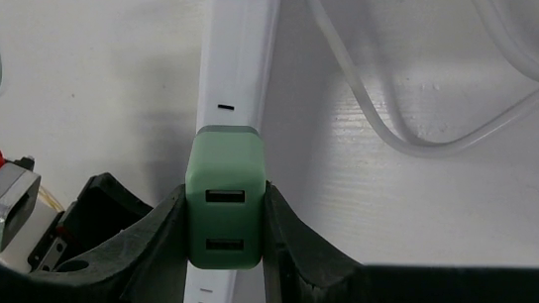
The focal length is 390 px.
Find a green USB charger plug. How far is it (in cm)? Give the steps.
Location: (227, 169)
Opposite edges: (186, 197), (263, 197)
Size in the image = 263 - 186 = 77 px
Real size ~ 2.5 cm
Depth = focal length * real size / size in the image = 390 * 2.5 / 77 = 12.7 cm
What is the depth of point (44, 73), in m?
0.389
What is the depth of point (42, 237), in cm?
27.8
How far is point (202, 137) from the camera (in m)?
0.148
